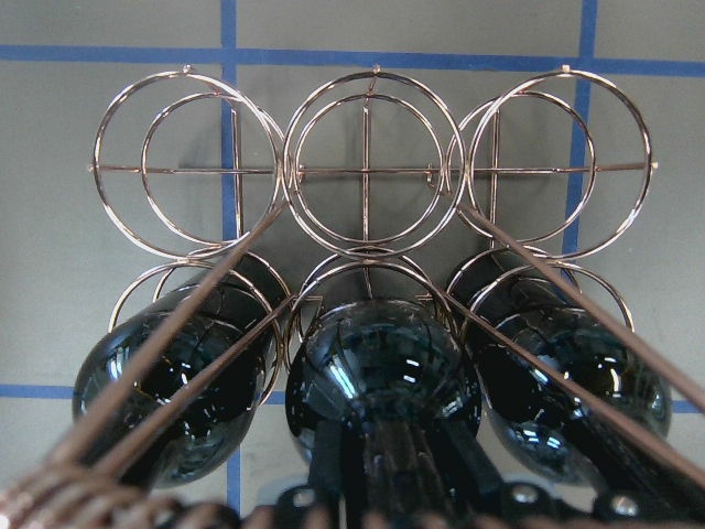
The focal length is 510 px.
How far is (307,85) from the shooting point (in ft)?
1.111

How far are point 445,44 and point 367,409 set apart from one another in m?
0.267

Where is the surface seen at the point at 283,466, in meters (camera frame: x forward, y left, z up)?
(0.385, 0.057, -0.156)

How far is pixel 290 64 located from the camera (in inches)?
13.26

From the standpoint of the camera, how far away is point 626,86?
34.0cm

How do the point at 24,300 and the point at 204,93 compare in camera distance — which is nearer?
the point at 204,93

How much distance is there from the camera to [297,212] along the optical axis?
1.143 ft

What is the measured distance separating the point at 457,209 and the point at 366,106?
3.66 inches

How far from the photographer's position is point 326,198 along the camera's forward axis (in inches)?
13.84

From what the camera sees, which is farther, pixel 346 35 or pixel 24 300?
pixel 24 300

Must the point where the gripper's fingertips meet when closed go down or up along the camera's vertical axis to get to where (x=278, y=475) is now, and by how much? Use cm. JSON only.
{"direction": "down", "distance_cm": 10.3}

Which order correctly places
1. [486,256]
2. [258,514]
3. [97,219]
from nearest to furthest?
[258,514] → [486,256] → [97,219]

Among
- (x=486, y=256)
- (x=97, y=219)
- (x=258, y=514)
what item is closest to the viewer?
(x=258, y=514)

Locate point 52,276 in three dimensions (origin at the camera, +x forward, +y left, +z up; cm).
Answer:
(36.1, 21.8, -1.1)

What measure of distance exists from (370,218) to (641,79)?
203mm

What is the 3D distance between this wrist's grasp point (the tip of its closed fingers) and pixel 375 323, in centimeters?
4.3

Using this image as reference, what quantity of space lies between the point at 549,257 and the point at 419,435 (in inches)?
9.05

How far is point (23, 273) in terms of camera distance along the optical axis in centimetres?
36.1

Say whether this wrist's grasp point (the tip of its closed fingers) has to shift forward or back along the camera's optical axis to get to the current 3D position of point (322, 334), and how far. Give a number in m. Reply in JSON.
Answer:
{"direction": "forward", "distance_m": 0.032}

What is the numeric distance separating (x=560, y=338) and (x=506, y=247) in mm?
134

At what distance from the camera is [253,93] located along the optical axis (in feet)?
1.114

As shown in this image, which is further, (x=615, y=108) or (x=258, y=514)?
(x=615, y=108)

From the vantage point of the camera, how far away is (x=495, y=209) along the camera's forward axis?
35.3 centimetres

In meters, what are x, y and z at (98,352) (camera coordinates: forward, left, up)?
(0.207, 0.106, -0.037)

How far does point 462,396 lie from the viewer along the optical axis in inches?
6.69

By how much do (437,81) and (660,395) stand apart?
236 millimetres

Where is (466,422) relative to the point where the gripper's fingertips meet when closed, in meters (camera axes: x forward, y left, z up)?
(0.012, -0.025, 0.005)
